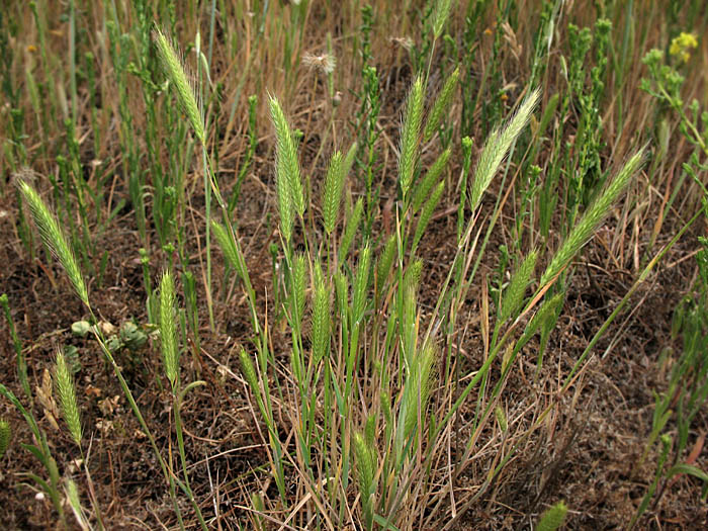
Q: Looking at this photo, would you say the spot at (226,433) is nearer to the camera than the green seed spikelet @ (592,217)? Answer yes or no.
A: no
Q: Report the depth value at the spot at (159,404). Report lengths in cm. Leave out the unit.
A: 62.3
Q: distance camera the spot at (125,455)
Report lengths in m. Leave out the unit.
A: 0.589
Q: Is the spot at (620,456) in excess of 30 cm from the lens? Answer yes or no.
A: yes
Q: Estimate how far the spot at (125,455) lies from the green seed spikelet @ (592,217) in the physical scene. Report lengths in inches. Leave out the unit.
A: 10.8
